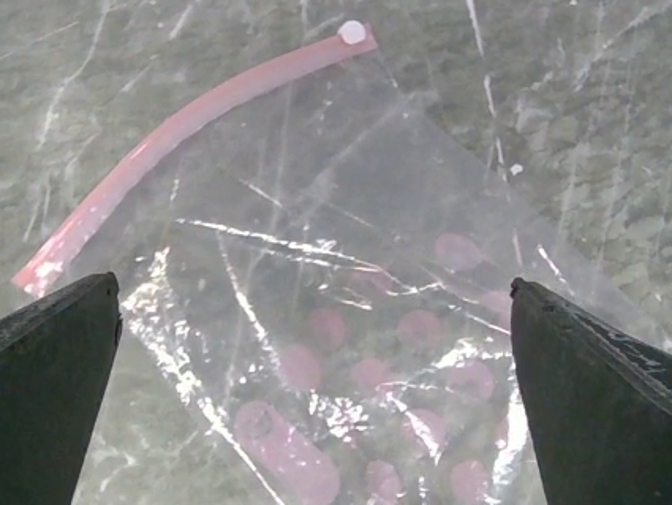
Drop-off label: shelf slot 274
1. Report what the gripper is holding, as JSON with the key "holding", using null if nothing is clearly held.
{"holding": null}
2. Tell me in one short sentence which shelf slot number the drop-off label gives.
The label gives shelf slot 274.
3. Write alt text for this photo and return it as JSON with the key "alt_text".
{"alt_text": "A clear plastic zip bag with a pink slider strip and pink round markings lies on a grey-green marbled surface between two dark gripper fingers."}
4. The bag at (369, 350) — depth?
I'd say 16.1 inches.
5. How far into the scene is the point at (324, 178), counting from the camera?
Approximately 16.4 inches.
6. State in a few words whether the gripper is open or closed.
It is open.
